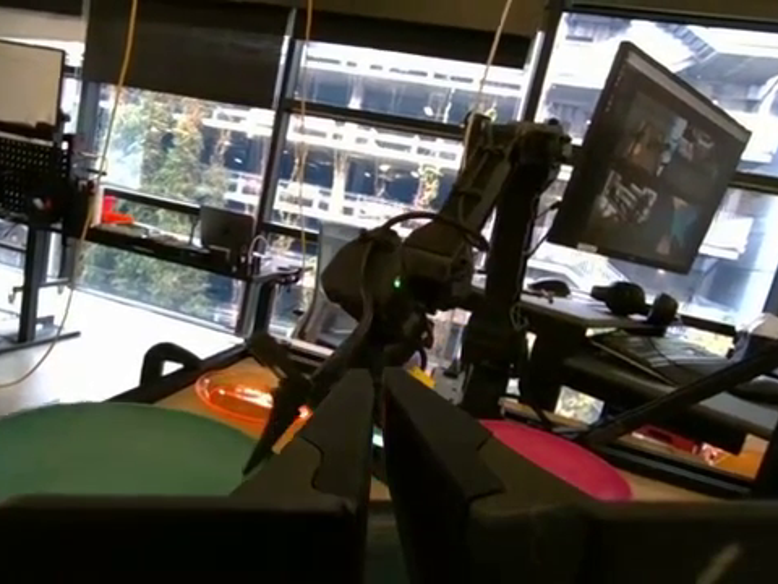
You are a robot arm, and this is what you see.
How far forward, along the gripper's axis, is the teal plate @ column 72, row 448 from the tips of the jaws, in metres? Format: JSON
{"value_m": 0.278}
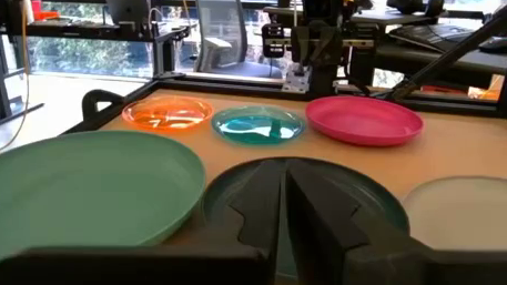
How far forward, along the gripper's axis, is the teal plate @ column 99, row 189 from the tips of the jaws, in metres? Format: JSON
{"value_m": 0.275}
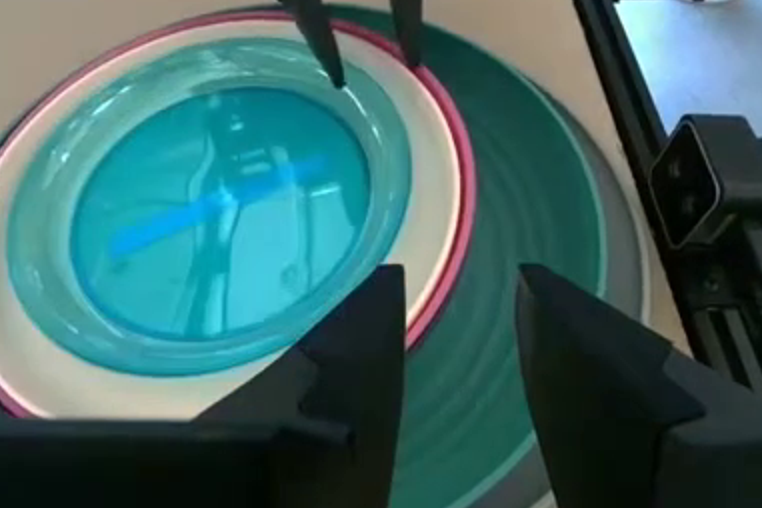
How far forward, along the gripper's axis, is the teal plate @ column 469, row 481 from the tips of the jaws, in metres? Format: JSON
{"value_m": 0.062}
